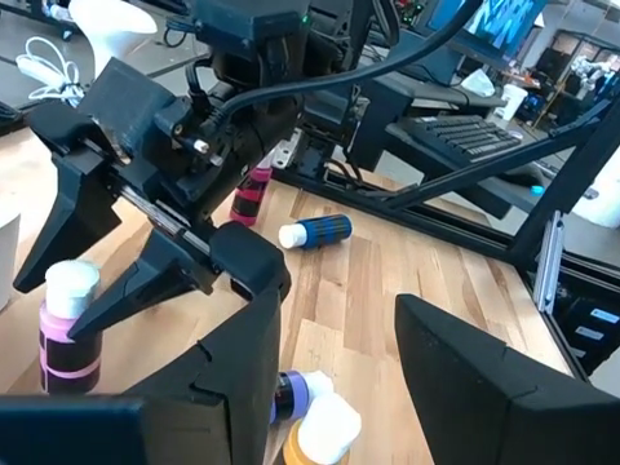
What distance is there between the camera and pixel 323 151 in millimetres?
634

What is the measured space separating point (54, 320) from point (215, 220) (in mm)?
290

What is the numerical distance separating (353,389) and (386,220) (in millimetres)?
347

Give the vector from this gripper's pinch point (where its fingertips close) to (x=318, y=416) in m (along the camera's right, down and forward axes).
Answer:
(-0.004, 0.069, 0.092)

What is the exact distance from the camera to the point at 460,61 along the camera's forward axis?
1052 millimetres

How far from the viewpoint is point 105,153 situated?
0.246 m

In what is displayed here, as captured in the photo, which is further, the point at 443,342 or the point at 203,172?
the point at 203,172

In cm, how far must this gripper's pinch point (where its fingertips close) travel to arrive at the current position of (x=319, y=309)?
32.0

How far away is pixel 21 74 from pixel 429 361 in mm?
3310

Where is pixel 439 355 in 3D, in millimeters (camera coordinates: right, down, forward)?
(25, 24, 80)

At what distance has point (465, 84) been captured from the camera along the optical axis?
1218 mm

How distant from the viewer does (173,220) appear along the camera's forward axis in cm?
24.0

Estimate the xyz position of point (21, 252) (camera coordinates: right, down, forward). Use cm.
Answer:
(-25.1, 1.7, 35.5)

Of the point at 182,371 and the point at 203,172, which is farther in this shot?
the point at 203,172

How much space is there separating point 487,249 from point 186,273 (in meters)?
0.555

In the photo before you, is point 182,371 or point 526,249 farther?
point 526,249

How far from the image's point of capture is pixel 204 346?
7.4 centimetres

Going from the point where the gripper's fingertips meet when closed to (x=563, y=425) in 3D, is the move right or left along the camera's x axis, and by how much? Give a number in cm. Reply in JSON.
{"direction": "right", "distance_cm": 2.2}

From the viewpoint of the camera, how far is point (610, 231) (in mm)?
3690

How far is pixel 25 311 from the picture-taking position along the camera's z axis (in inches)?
12.08

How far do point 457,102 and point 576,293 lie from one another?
56.7 centimetres

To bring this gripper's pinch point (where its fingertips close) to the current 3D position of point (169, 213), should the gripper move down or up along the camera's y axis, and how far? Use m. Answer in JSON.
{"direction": "up", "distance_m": 0.031}

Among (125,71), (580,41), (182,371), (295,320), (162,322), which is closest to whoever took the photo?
(182,371)

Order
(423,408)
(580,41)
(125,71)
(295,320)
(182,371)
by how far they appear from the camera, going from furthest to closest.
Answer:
(580,41), (295,320), (125,71), (423,408), (182,371)

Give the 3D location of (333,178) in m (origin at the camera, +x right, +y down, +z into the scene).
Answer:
(0.038, -0.086, 0.676)

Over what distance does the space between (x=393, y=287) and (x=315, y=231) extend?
115 millimetres

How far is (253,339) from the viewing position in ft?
0.254
